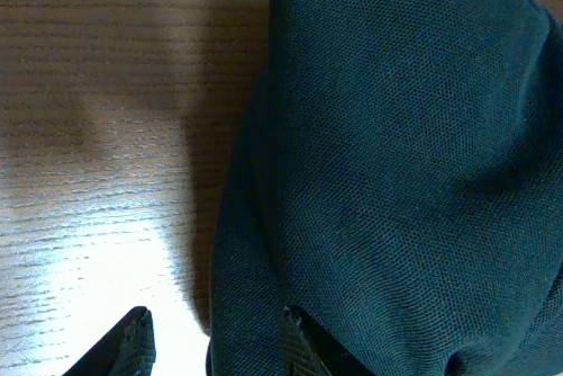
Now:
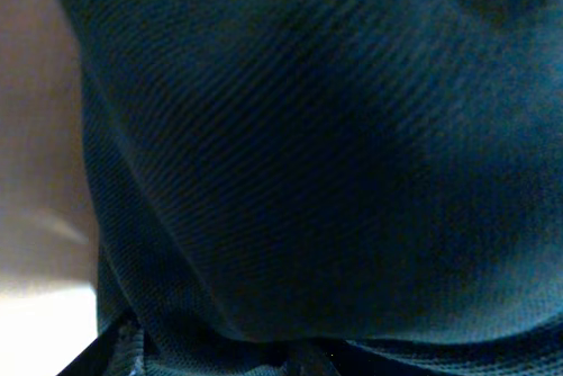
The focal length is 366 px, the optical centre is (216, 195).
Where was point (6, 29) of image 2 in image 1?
[169, 108]
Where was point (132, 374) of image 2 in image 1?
on the gripper
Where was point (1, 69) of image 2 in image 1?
[161, 128]
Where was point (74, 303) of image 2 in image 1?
[163, 280]
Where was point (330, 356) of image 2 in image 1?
on the gripper
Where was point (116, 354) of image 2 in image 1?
on the gripper
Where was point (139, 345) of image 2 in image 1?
on the gripper
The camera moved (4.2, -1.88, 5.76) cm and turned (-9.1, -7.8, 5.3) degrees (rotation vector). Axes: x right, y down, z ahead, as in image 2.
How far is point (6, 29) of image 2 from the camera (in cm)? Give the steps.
Match in image 1: (169, 108)
Lens distortion: small
Without the rotation = (169, 108) rotated by (9.1, 7.8, -5.3) degrees = (207, 48)
Disparity in x = 207 - 6 = 201 px
Pixels from centre = 207 - 216 = -9 px
Depth = (focal length · move right - pixels from centre · move ahead) / disparity = (366 · 4.2 - (-9) · 5.76) / 201 = (1537.2 - (-51.84)) / 201 = 1589.04 / 201 = 7.9 cm
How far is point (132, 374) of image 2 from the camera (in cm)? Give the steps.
Match in image 1: it moves with the camera, so can't triangulate
Depth ≈ 7.9 cm
